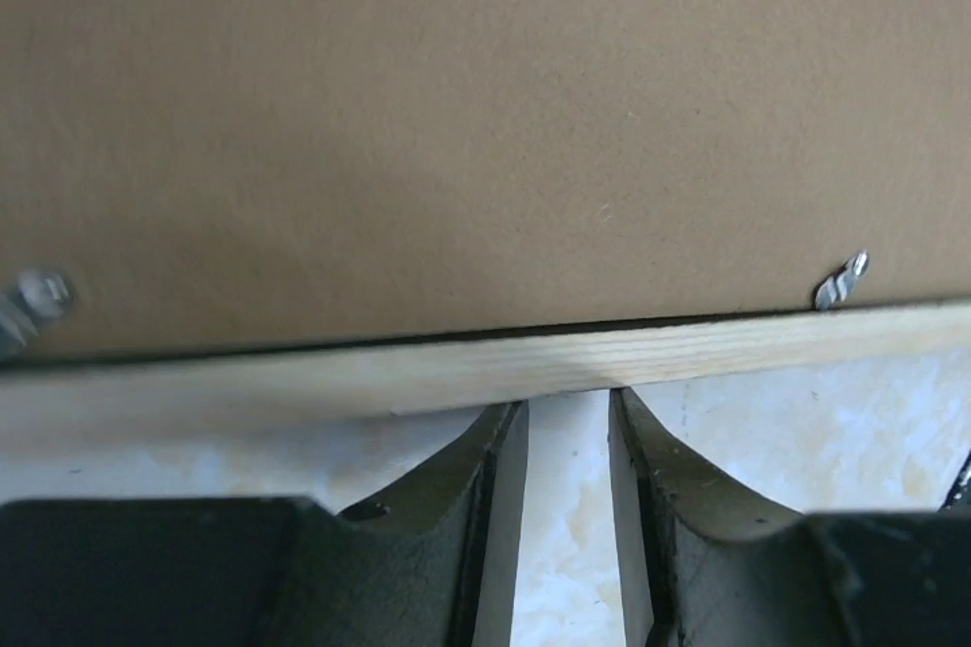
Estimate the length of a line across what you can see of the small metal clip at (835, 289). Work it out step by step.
Actual size ~ 2.4 cm
Opposite edges: (816, 309), (867, 257)
Apparent size = sqrt((867 - 816)**2 + (309 - 257)**2) = 73 px
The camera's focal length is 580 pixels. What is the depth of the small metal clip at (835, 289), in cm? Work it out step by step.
Depth = focal length * actual size / apparent size = 580 * 2.4 / 73 = 19.1 cm
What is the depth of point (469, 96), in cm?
12.3
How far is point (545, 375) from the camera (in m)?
0.147
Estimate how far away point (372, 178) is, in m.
0.120
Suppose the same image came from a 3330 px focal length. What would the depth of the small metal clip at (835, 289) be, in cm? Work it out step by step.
Depth = focal length * actual size / apparent size = 3330 * 2.4 / 73 = 109.5 cm
